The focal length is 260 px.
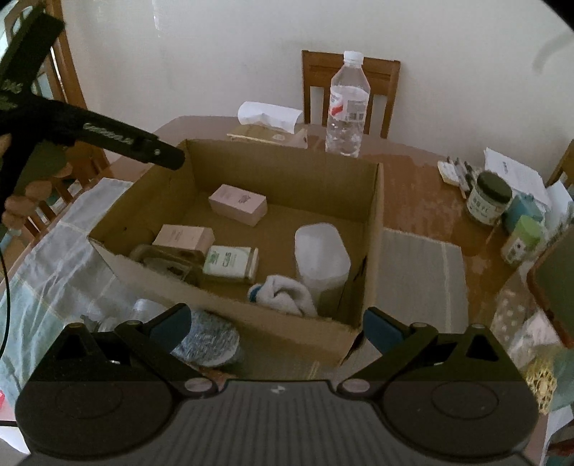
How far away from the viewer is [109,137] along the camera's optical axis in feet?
0.43

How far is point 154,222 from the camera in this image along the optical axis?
34.4 centimetres

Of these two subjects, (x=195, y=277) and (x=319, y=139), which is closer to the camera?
(x=195, y=277)

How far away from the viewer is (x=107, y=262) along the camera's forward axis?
262 mm

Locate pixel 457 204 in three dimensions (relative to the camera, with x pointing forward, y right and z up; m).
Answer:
(0.407, 0.330, 0.076)

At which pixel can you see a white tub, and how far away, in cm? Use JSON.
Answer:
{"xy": [321, 257], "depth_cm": 23.9}

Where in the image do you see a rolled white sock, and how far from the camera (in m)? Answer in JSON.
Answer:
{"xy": [283, 294], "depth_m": 0.230}

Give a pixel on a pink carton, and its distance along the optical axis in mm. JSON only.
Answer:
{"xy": [238, 204], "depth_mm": 371}

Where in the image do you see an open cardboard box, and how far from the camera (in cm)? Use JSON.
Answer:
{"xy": [280, 153], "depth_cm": 33.5}

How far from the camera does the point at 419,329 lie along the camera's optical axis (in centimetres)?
8.4

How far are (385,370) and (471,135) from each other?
1.22 meters

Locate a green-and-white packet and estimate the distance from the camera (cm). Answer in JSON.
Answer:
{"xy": [231, 261], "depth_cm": 31.6}

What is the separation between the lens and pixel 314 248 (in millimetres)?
247

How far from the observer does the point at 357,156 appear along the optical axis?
0.46 m

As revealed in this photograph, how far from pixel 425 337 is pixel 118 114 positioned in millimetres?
2002

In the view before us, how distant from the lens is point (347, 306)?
0.949 feet

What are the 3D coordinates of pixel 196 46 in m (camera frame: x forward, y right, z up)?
(0.970, -0.389, 0.955)

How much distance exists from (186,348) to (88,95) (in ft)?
6.94

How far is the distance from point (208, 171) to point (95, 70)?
67.66 inches

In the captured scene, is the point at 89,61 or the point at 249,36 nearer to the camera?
the point at 249,36

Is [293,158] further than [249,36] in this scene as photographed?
No

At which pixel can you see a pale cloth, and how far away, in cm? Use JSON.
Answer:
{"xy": [54, 257], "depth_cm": 36.0}

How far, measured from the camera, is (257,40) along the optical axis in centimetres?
88.8
